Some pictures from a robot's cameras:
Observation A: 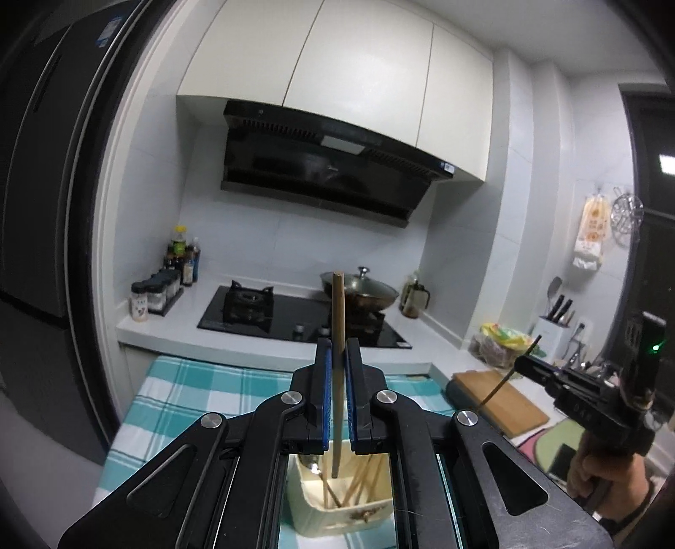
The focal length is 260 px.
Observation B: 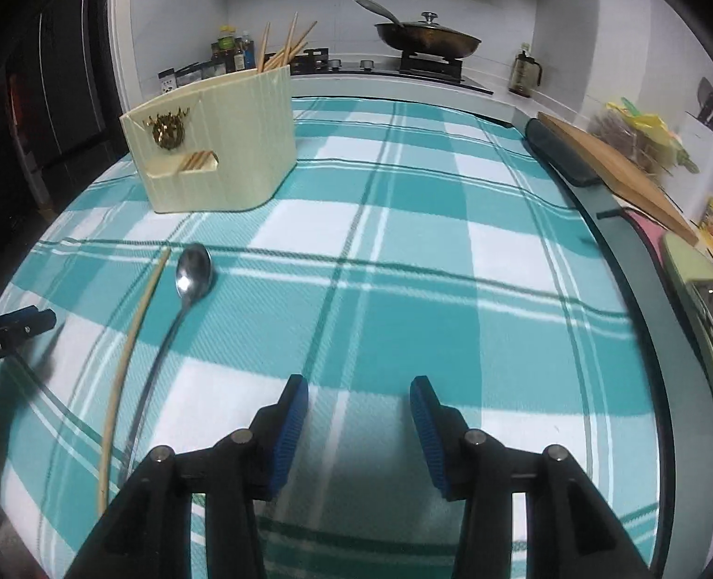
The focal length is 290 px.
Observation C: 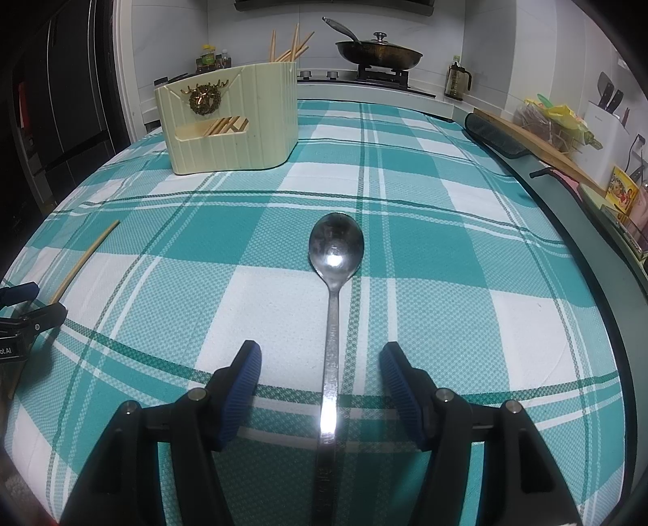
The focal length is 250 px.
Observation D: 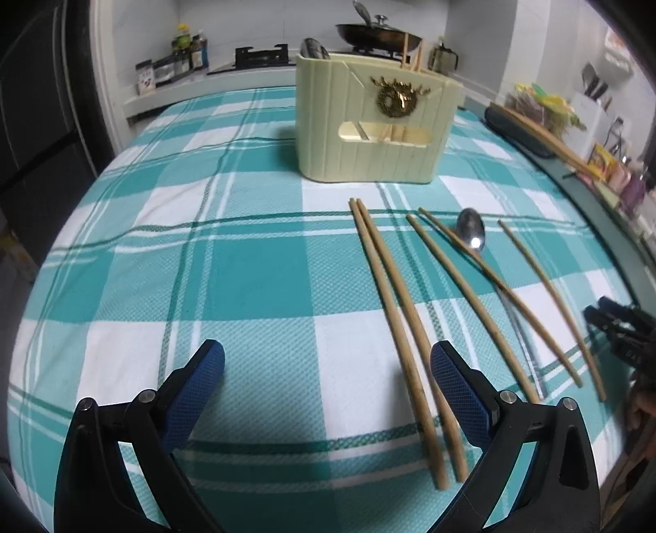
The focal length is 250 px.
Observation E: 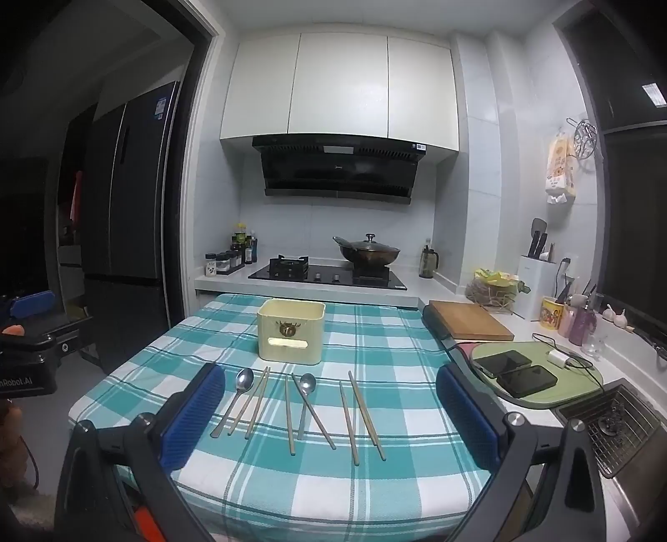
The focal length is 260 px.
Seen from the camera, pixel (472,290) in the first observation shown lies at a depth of 39 inches.
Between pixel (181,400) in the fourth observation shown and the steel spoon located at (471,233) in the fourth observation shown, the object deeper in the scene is the steel spoon located at (471,233) in the fourth observation shown.
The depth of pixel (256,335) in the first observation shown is 30 inches.
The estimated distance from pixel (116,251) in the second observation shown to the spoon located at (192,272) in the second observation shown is 6 inches.
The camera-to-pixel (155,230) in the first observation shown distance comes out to 31 inches.
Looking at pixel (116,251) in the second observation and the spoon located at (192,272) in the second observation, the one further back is pixel (116,251) in the second observation.
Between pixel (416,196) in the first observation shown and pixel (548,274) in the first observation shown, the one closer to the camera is pixel (548,274) in the first observation shown.
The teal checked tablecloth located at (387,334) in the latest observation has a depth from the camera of 32 inches.
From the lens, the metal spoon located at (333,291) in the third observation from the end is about 6 inches away.
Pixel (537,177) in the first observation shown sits 33 inches from the camera.
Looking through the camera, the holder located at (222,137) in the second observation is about 8 inches away.
